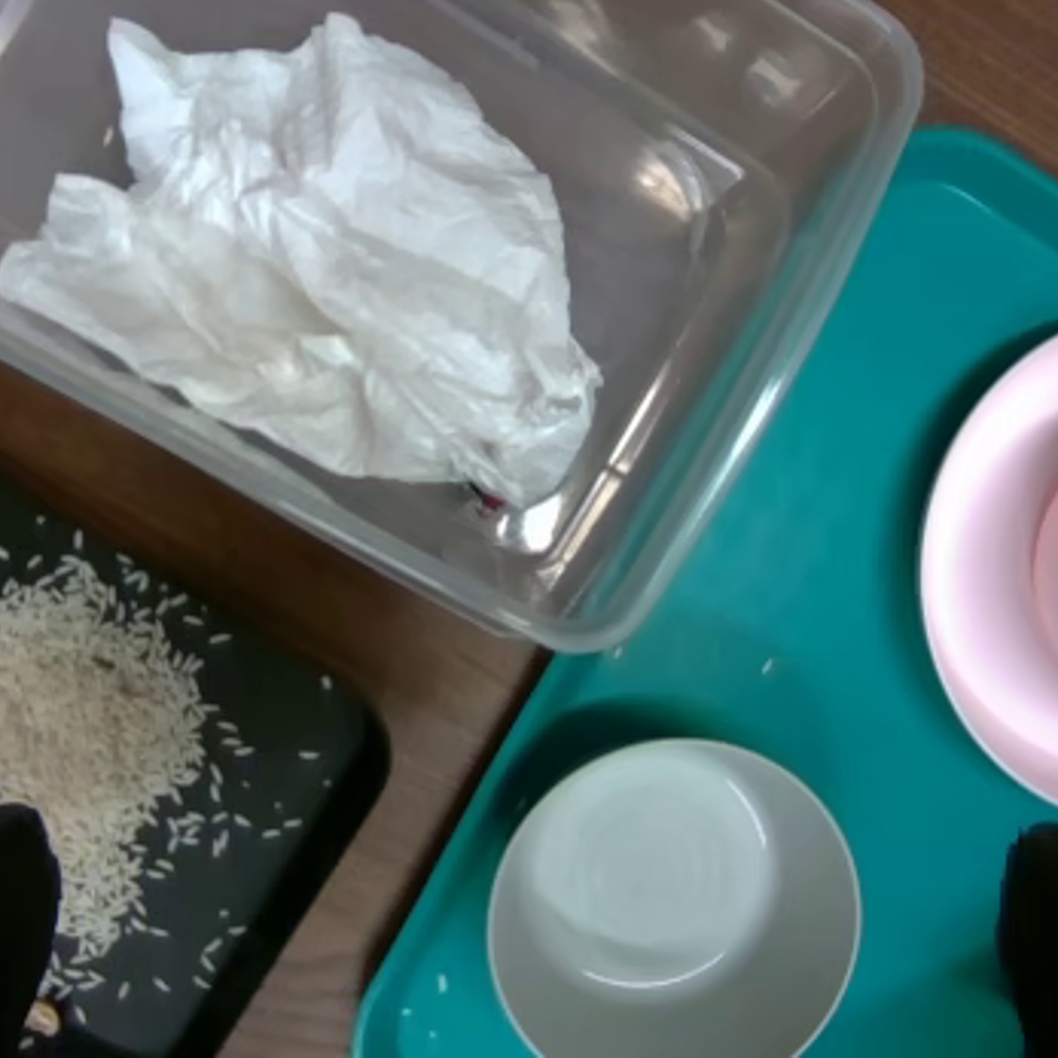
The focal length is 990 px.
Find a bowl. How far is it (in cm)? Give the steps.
Position in the image: (675, 900)
Edges: (492, 899), (858, 899)
Size in pixels = 858 − 492 = 366 px
Physical size ≈ 12.6 cm
Distance from the camera = focal length × physical size / size in pixels = 990 × 12.6 / 366 = 34.1 cm
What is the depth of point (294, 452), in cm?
30.9
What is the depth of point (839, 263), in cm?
25.4
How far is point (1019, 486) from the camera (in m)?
0.36
